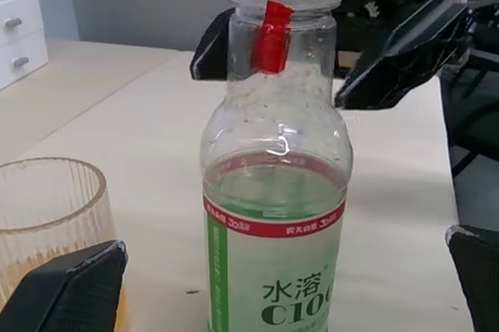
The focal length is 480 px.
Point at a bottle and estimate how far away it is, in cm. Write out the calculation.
Location: (276, 158)
Endpoints: (201, 164), (351, 164)
Size in the image = 351 - 201 = 150 px
Physical size ≈ 5.8 cm
Depth = focal length · physical size / size in the image = 480 · 5.8 / 150 = 18.6 cm
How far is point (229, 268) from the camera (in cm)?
20.4
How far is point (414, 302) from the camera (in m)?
0.289
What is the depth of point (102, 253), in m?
0.089
